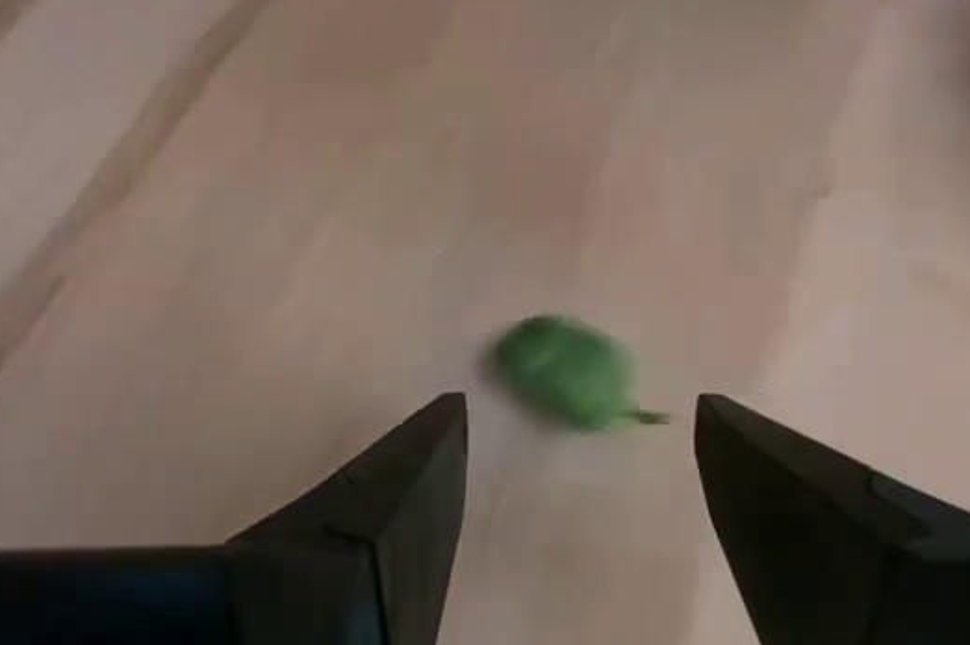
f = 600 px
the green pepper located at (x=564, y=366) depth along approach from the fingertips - 4.2 cm
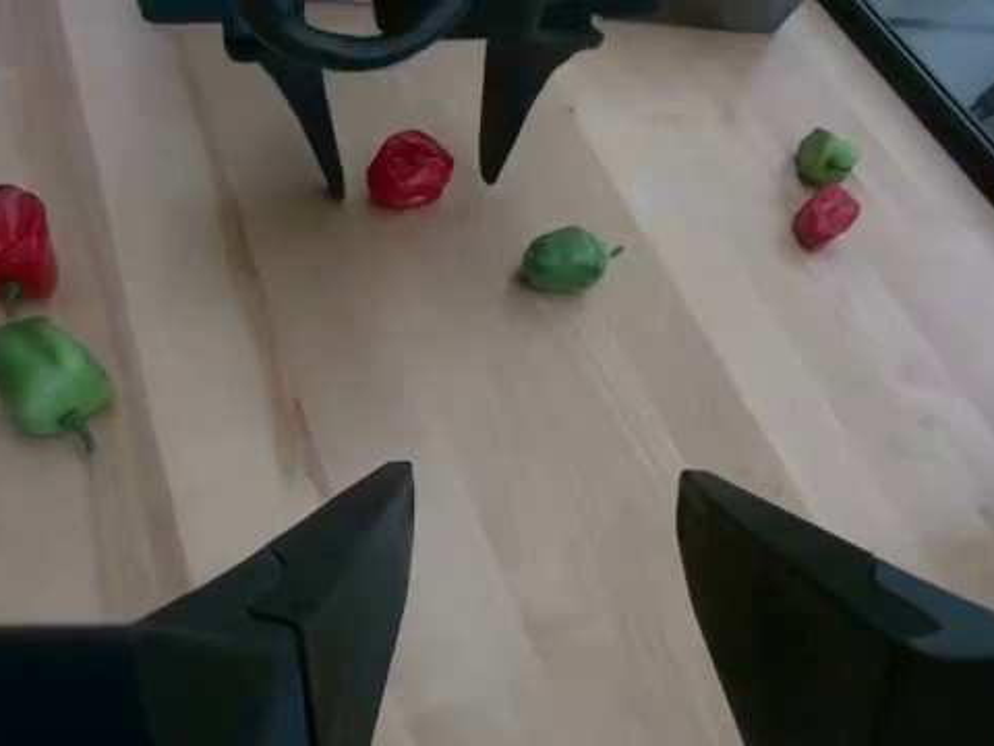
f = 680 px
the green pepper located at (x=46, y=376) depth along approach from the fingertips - 8.7 cm
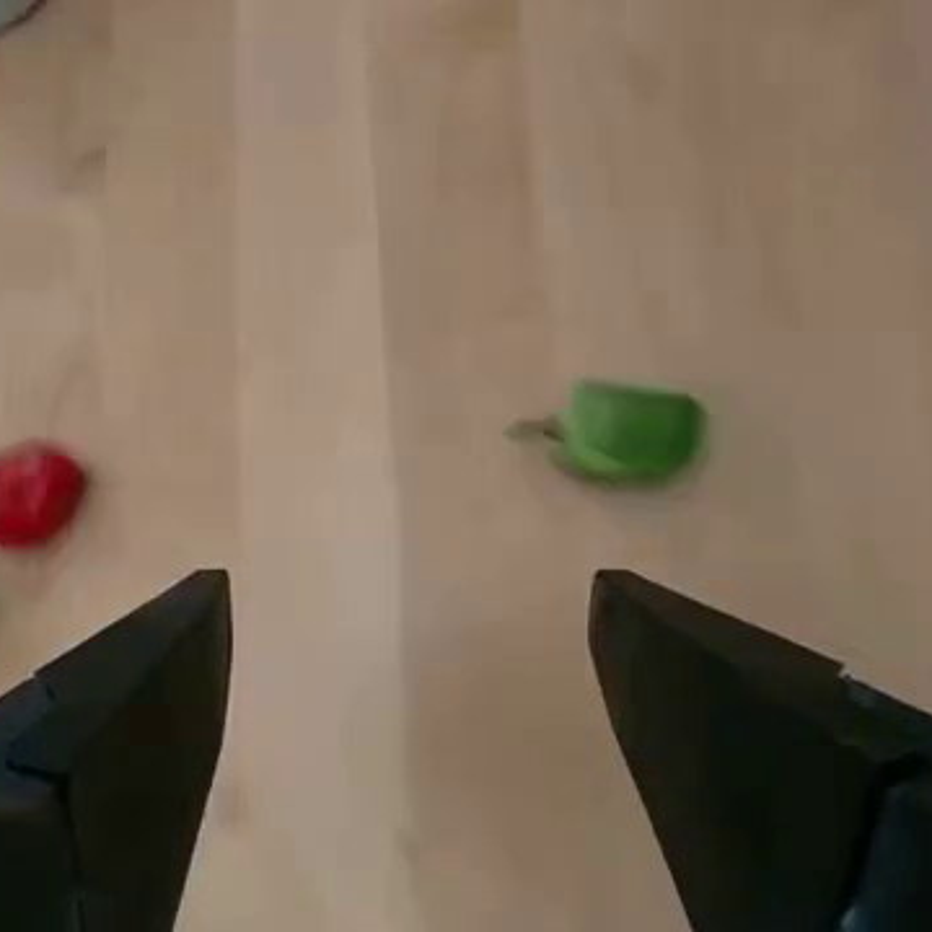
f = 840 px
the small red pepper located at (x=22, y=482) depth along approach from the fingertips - 13.9 cm
